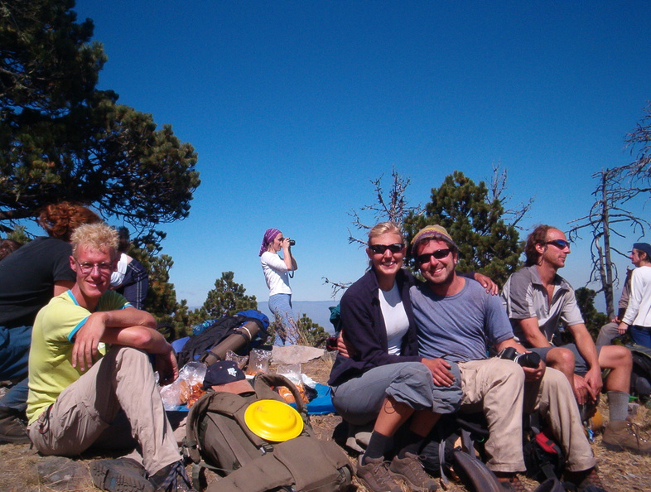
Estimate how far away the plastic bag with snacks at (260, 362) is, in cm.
468.8
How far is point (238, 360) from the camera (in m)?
4.652
